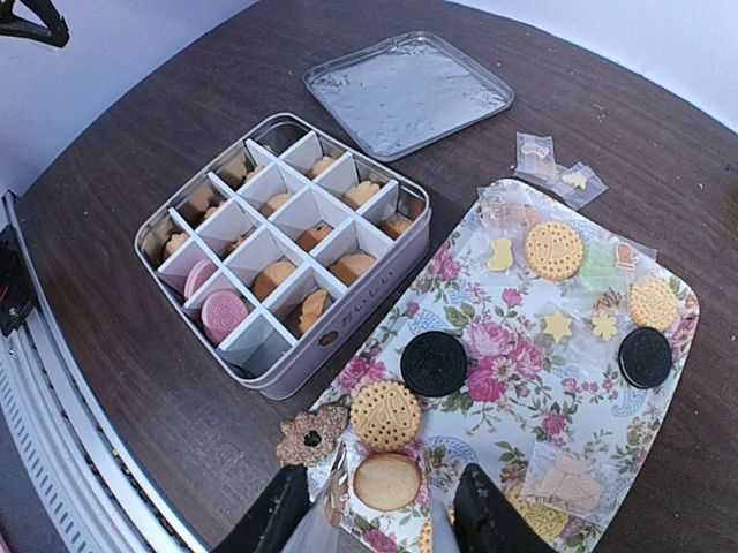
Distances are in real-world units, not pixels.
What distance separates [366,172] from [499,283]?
0.138 m

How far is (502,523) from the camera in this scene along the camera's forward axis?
6.1 centimetres

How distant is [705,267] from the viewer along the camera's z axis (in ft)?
0.900

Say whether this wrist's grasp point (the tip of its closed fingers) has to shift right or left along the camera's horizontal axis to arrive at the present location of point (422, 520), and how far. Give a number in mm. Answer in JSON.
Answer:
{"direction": "right", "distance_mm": 29}

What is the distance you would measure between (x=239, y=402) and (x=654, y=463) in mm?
316

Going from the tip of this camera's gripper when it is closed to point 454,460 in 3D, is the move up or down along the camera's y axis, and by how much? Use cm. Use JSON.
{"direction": "down", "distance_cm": 6.9}

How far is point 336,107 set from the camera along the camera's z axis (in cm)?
40.5

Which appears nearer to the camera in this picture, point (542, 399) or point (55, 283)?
point (542, 399)

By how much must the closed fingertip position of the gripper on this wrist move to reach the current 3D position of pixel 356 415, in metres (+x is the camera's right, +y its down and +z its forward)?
(-0.013, 0.039, 0.154)

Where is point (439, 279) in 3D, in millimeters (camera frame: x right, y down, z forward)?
(50, 5, 297)

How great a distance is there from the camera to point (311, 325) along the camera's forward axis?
0.811 feet

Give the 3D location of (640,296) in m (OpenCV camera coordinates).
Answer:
(0.209, 0.018, 0.259)

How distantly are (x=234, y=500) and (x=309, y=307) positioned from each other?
6.09 inches

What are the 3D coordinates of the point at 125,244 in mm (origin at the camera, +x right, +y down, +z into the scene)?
(-265, -30, 357)

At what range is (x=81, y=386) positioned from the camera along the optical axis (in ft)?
0.947

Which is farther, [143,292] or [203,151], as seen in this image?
[203,151]

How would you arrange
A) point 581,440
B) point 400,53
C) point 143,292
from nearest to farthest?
1. point 581,440
2. point 143,292
3. point 400,53

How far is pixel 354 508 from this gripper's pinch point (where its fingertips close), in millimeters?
169

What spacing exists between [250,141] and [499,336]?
0.865ft

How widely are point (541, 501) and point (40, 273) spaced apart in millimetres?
559

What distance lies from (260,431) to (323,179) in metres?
0.197

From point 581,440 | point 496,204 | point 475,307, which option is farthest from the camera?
point 496,204

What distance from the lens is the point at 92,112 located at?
506 mm

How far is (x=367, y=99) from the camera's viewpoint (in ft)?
1.337

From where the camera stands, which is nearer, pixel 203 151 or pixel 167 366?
pixel 167 366

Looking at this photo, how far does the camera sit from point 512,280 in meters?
0.289

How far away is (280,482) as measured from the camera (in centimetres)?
8.0
